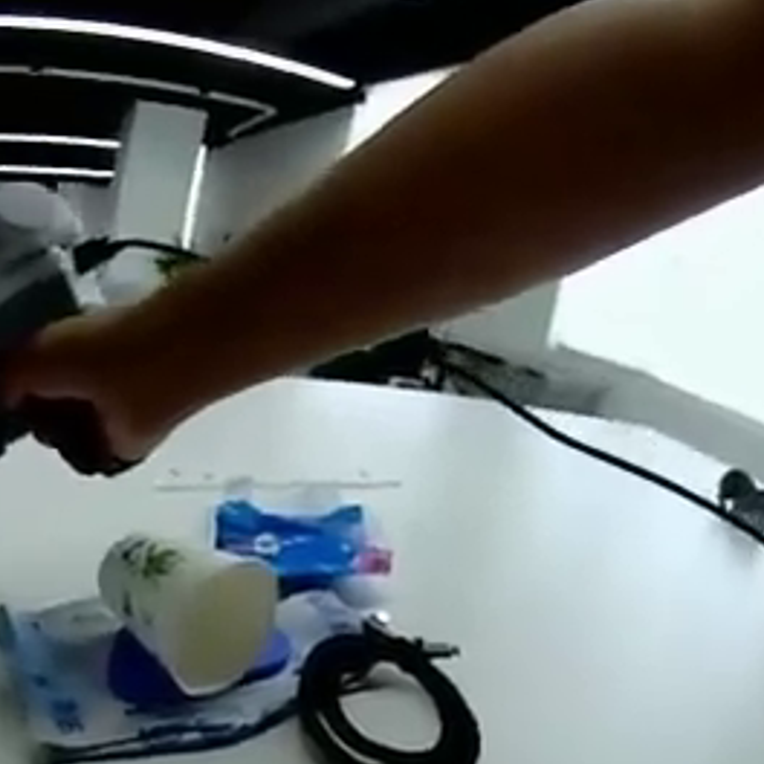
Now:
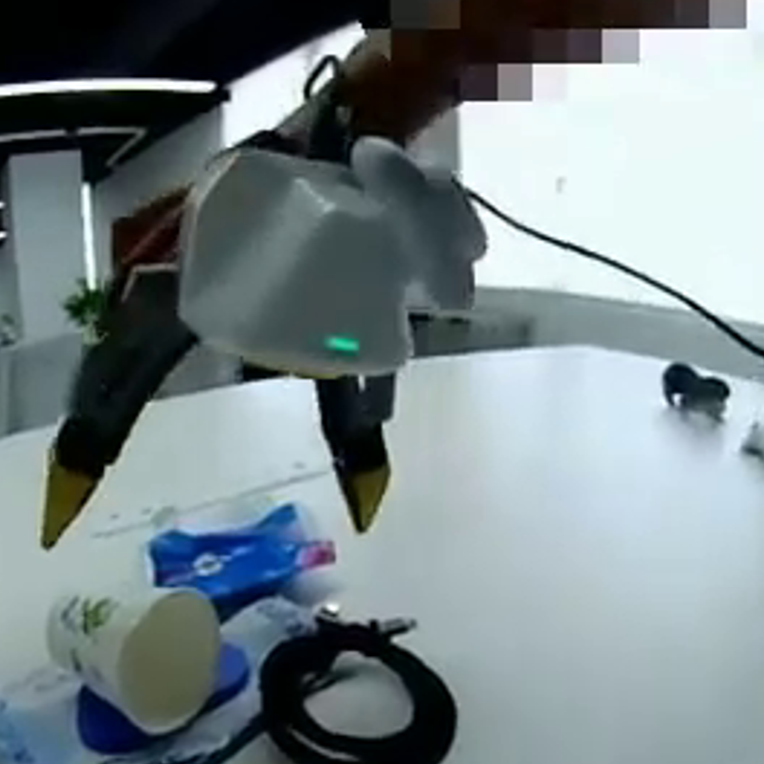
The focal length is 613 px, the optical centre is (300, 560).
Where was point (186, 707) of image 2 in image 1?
[226, 676]
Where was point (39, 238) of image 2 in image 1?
[145, 187]
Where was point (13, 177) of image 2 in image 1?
[135, 122]
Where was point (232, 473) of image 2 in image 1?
[299, 463]
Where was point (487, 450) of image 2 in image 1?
[544, 504]
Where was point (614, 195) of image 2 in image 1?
[714, 290]
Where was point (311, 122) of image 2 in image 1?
moved
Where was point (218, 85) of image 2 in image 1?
[356, 84]
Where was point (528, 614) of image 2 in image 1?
[560, 669]
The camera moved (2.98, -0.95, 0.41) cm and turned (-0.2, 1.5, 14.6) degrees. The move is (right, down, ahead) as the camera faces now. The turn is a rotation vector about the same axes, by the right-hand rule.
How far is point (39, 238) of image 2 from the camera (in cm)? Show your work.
Match in image 1: (145, 187)
Lens distortion: too large to triangulate
Estimated depth: about 490.3 cm
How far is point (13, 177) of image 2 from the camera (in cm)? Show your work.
Match in image 1: (135, 122)
Lens distortion: too large to triangulate
Estimated depth: about 457.7 cm
